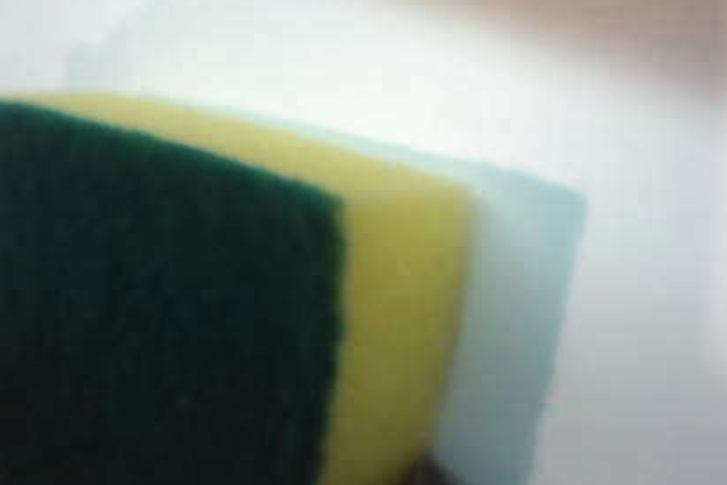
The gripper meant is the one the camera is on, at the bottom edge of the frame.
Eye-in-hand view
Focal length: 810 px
Relative to the camera, the sponge at pixel (196,341) sits at a depth of 3.5 inches.
The up/down move of the end effector in its own frame that lines it up with the sponge at pixel (196,341) is 0.7 inches up.
